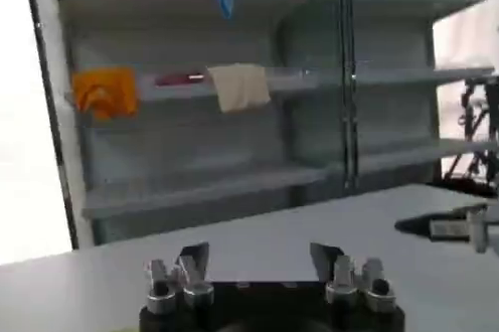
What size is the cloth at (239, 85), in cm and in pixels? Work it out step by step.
Physical size ≈ 15.8 cm
Edge pixels: (235, 64), (244, 109)
Size in the image = sqrt((244 - 235)^2 + (109 - 64)^2) = 46 px
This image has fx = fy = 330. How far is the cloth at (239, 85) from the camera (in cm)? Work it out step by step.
Depth = focal length * physical size / size in the image = 330 * 15.8 / 46 = 113.3 cm
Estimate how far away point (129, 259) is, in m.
0.50
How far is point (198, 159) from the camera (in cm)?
152.9
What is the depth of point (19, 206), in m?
1.53
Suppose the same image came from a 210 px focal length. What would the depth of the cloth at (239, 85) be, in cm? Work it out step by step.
Depth = focal length * physical size / size in the image = 210 * 15.8 / 46 = 72.1 cm
